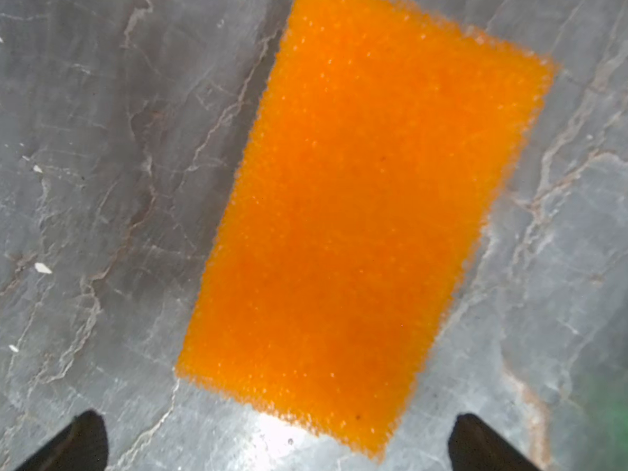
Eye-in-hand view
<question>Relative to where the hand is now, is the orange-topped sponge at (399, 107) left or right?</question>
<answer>Right</answer>
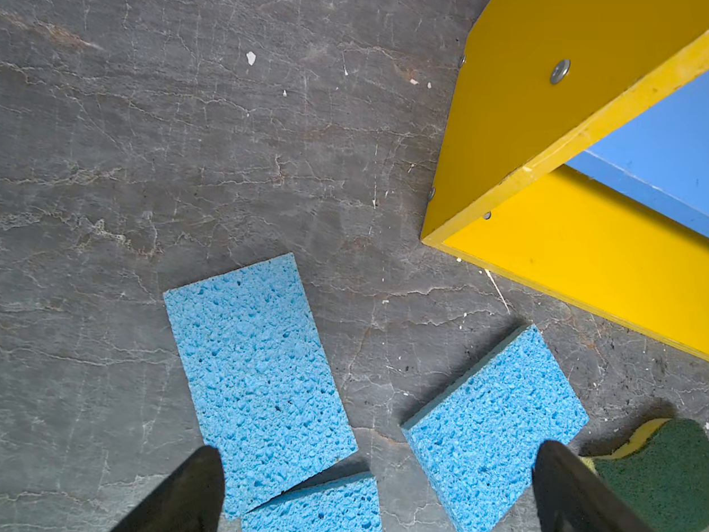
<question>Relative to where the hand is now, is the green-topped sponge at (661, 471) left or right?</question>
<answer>Right</answer>
